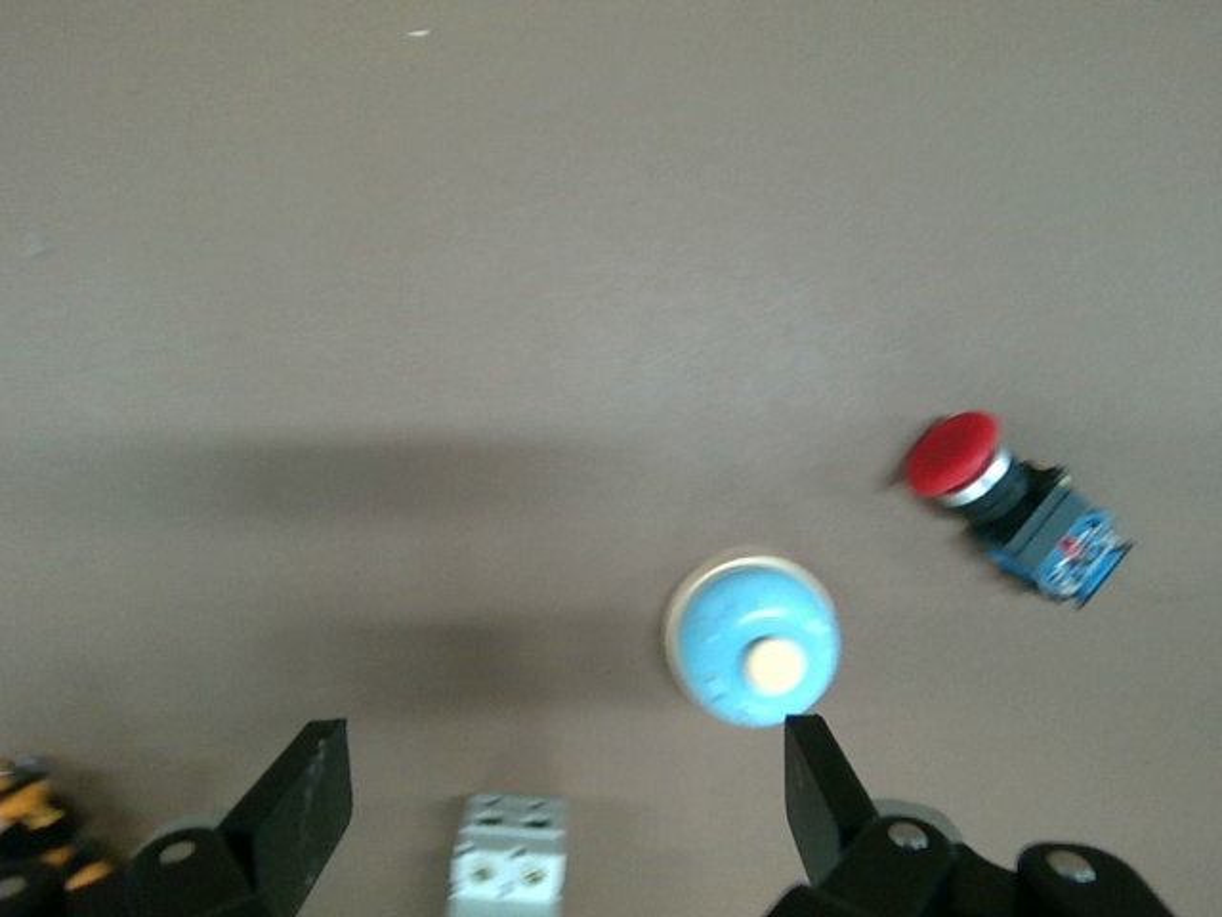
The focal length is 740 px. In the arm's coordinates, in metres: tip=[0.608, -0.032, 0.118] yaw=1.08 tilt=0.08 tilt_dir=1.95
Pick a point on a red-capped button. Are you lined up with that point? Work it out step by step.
Red-capped button: at (957, 449)
Where the gripper would land: (568, 597)
Offset right in the picture ≈ 0.142 m
Offset up in the picture ≈ 0.055 m
Picture right, in the arm's axes = (cos(yaw), sin(yaw)) = (cos(1.08), sin(1.08)) = (0.471, 0.882)
Picture up, in the arm's axes = (-sin(yaw), cos(yaw)) = (-0.882, 0.471)
Move = offset right × picture right + offset up × picture up = 0.142 × (0.471, 0.882) + 0.055 × (-0.882, 0.471) = (0.018, 0.151) m
Goal = tip + move = (0.608, -0.032) + (0.018, 0.151) = (0.626, 0.119) m
Distance to move = √(0.018² + 0.151²) = 0.152 m
Lined up (within 0.02 m)? 0.152 ≥ 0.02, so no
